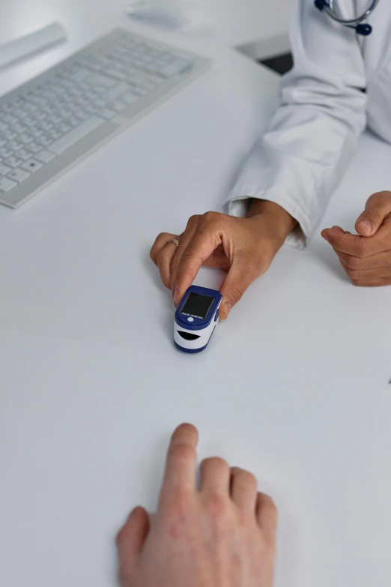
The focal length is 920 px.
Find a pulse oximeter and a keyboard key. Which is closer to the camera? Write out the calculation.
Pulse oximeter: pixel (196, 318), depth: about 78.5 cm
Keyboard key: pixel (76, 135), depth: about 99.1 cm
Comparison: 78.5 < 99.1
Closer to the camera: pulse oximeter
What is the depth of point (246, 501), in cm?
69.4
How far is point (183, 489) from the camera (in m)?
0.689
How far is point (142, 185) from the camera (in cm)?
96.2
